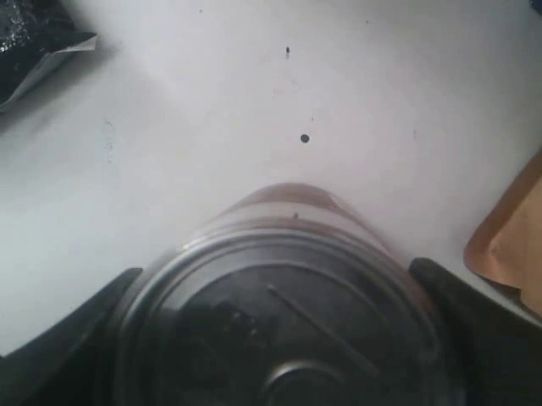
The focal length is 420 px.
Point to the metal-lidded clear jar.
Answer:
(279, 313)

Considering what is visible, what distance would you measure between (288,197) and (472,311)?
0.398ft

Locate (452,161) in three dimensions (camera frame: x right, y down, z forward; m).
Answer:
(0.086, -0.011, 0.197)

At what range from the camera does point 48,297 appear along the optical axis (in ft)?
0.72

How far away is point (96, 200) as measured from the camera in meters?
0.21

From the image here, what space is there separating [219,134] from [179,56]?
0.04 meters

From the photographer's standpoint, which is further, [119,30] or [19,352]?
[119,30]

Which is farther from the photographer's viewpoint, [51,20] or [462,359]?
[51,20]

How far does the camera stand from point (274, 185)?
20.6 cm

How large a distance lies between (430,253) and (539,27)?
114 mm

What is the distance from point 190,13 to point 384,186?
0.415 ft

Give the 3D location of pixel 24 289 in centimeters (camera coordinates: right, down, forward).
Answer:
(-12.9, 5.5, 22.2)

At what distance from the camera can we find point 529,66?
192 millimetres

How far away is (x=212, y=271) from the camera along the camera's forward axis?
0.09 meters

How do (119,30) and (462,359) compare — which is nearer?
(462,359)

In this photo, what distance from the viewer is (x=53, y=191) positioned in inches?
8.56

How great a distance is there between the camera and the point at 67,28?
203mm

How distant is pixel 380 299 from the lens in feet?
0.28
